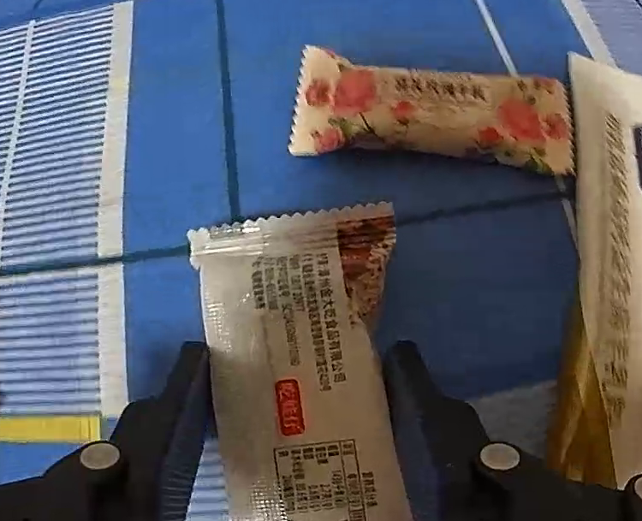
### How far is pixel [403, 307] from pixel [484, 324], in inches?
about 1 in

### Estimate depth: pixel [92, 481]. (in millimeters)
about 71 mm

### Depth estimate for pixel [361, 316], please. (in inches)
about 5 in

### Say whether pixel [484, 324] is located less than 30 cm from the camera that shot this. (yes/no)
yes

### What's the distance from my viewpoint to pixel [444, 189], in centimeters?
about 15 cm

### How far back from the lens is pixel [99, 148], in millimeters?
about 161 mm

